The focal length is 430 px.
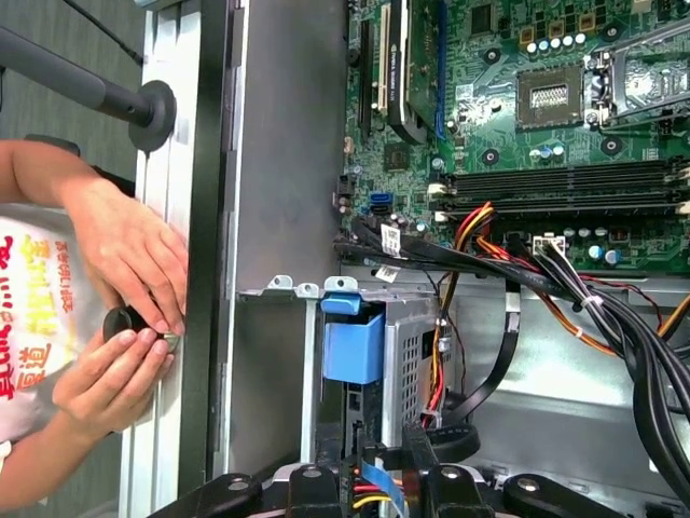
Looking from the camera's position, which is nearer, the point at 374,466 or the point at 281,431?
the point at 374,466

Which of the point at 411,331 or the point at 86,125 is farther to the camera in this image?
the point at 86,125

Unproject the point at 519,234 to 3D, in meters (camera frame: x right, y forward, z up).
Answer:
(0.109, 0.264, 0.018)

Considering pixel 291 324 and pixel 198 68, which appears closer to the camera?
pixel 198 68

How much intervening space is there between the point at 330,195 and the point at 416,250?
11.6 cm

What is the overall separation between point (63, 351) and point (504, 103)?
0.655 meters

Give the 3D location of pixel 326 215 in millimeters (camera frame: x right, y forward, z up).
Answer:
(-13, 340, 38)

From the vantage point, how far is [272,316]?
282mm

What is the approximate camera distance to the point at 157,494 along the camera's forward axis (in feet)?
1.538

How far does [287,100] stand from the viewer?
29.0cm

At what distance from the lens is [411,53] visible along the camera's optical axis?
0.868 ft

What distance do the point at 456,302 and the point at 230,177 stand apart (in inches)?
7.68

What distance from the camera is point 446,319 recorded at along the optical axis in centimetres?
26.8

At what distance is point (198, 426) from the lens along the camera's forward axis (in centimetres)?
21.4

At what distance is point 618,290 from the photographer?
277mm

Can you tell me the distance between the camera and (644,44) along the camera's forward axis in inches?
10.27

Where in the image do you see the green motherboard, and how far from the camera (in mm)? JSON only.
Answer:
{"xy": [507, 120], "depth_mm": 302}

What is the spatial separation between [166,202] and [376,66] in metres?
0.282
